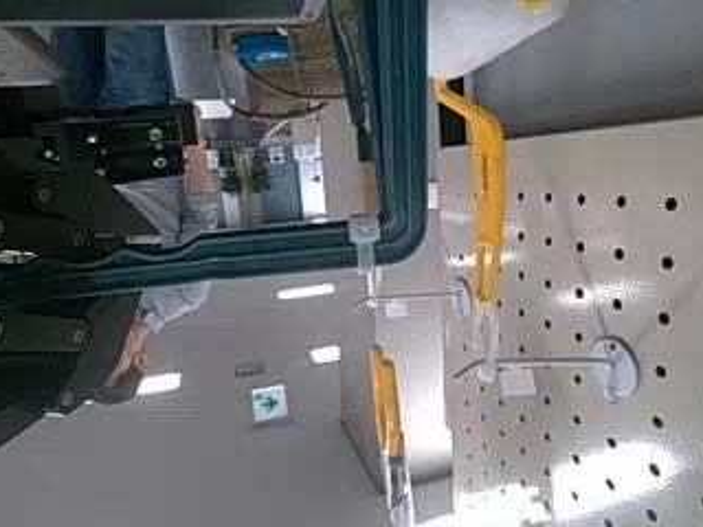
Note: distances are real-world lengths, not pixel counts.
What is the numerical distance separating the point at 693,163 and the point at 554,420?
0.639 ft

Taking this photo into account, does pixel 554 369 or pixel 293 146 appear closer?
pixel 554 369

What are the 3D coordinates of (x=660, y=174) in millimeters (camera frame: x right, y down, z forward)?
(151, -44, 232)

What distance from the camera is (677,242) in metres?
0.227

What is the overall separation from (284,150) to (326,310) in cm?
149.7

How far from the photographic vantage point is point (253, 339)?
374.6 centimetres

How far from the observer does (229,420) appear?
3.270 m

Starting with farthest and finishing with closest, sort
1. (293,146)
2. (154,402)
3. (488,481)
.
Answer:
(293,146) > (154,402) > (488,481)

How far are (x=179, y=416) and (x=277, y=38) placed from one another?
99.47 inches

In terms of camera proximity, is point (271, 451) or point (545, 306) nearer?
point (545, 306)

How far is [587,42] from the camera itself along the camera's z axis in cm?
30.1

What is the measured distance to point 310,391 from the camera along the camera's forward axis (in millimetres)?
3458

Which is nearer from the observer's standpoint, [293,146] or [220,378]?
[220,378]

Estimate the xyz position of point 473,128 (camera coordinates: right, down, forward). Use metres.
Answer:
(0.060, -0.066, 0.234)

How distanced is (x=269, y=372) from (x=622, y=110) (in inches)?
136.87

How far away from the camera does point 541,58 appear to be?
0.343m

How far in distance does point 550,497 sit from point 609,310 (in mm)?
165

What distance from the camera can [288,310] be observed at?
3.936 meters

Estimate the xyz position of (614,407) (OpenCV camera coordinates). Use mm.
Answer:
(155, 85, 278)

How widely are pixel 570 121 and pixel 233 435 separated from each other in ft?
10.754

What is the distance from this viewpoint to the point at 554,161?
30.1 cm

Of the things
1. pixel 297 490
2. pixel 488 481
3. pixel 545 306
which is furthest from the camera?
pixel 297 490

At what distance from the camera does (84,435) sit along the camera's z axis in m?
3.117
